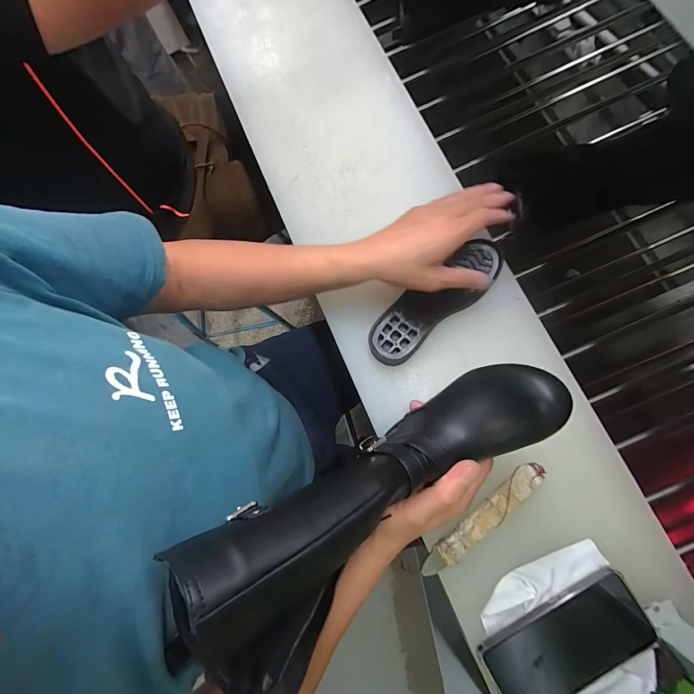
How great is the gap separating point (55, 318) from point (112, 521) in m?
0.14

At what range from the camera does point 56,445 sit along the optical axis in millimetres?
184

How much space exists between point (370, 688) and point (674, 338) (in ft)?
4.26

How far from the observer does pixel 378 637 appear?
109.6 centimetres

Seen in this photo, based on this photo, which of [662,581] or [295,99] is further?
[295,99]

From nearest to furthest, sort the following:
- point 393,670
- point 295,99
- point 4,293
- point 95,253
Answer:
point 4,293 → point 95,253 → point 295,99 → point 393,670

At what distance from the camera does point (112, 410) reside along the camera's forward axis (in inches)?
8.68

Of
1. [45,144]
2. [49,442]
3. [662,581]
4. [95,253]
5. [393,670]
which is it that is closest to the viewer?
[49,442]

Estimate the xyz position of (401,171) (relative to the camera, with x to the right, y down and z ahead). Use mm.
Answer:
(76, -245, 476)

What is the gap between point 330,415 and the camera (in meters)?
0.55

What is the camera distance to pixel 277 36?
1.847 feet

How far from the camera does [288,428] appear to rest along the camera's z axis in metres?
0.41

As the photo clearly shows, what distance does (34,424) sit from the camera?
0.18 meters

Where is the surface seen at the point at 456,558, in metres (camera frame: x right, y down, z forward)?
(0.117, 0.226, 0.364)

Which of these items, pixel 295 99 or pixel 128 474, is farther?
pixel 295 99

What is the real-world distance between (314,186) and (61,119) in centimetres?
31.3

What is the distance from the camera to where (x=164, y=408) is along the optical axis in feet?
0.84

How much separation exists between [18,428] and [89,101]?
46.4 centimetres

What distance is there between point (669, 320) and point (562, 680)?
64.2cm

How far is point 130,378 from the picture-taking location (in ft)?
0.80

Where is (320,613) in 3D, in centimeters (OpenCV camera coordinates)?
(-1.8, 18.6, 23.8)

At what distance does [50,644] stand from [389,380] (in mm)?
340

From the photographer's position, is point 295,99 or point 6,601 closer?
point 6,601
